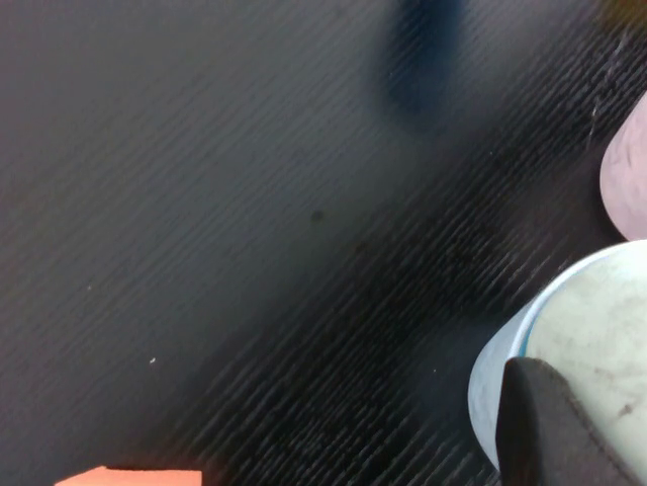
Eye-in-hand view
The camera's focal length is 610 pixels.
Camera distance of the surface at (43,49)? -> I'd estimate 26 cm.
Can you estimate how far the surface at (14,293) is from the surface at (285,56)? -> roughly 14 cm
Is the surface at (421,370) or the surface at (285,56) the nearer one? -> The closer one is the surface at (421,370).
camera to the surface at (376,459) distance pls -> Looks like 21 cm.
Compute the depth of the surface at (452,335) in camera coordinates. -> Its depth is about 22 cm.
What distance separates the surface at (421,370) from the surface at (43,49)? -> It comes to 20 cm.
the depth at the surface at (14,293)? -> I'd estimate 23 cm.
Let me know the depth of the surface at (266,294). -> I'd say 23 cm.
